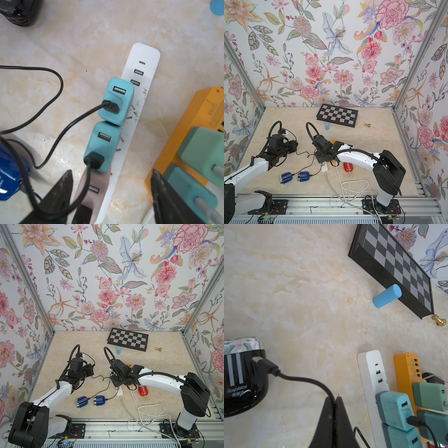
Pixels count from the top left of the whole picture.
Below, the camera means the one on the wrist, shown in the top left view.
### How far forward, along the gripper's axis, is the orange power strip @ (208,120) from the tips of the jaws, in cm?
Estimated 7.1 centimetres.

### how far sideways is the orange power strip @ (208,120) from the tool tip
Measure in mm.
It's 119 millimetres to the right.

